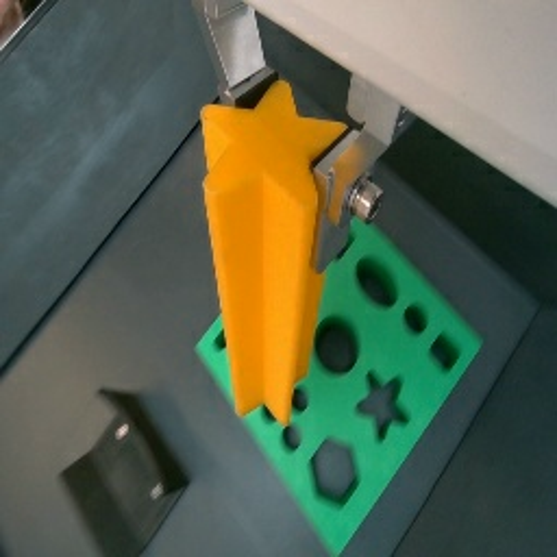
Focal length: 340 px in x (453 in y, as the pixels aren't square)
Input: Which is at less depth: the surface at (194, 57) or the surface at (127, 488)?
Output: surface at (127, 488)
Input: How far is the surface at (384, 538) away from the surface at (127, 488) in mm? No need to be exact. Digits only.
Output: 313
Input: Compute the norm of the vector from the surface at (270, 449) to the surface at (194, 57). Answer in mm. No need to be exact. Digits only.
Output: 440
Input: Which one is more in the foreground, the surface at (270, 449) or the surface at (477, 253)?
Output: surface at (270, 449)
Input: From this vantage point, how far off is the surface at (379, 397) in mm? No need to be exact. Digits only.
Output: 401
